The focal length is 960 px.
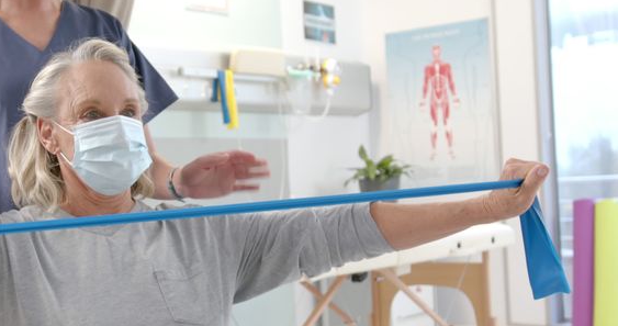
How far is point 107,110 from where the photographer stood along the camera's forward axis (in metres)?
1.52

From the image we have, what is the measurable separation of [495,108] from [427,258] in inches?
48.8

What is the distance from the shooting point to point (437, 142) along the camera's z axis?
15.5 feet

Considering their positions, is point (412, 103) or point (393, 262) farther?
point (412, 103)

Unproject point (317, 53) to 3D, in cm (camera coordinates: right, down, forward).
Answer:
(4, -52, 459)

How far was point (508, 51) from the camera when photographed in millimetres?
4586

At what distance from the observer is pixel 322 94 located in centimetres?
444

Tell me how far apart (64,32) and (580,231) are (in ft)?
10.1

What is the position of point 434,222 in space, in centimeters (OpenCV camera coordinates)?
(18, 9, 145)

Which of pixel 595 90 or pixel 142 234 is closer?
pixel 142 234

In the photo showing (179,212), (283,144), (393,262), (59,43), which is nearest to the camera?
(179,212)

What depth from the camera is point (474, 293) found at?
396cm

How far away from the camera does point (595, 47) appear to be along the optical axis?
4576mm

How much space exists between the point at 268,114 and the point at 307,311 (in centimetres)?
91

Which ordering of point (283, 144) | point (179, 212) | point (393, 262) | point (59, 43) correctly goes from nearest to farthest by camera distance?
point (179, 212), point (59, 43), point (393, 262), point (283, 144)

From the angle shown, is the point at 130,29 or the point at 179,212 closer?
the point at 179,212

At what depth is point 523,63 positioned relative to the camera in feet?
14.9

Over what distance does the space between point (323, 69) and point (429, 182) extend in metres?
0.83

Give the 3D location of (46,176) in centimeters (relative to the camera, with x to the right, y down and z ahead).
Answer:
(-42, 2, 152)

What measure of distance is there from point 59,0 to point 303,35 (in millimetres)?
2682

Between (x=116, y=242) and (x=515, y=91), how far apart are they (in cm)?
341

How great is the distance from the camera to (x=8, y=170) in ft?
5.44

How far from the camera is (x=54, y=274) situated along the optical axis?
1.35 m
